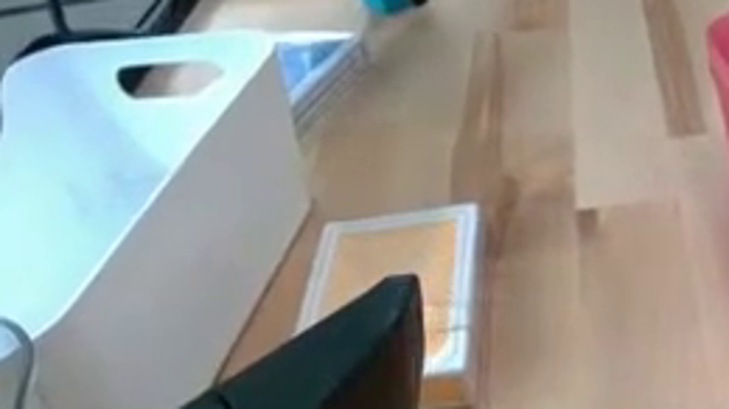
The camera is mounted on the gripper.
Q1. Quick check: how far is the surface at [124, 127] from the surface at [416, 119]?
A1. 13.8 centimetres.

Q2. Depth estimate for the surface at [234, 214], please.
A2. 37.6 centimetres.

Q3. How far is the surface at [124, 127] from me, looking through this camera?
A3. 44.6 centimetres.

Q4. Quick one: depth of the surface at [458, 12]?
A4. 56.1 centimetres.

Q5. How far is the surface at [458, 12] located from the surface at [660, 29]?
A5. 13.4 centimetres.

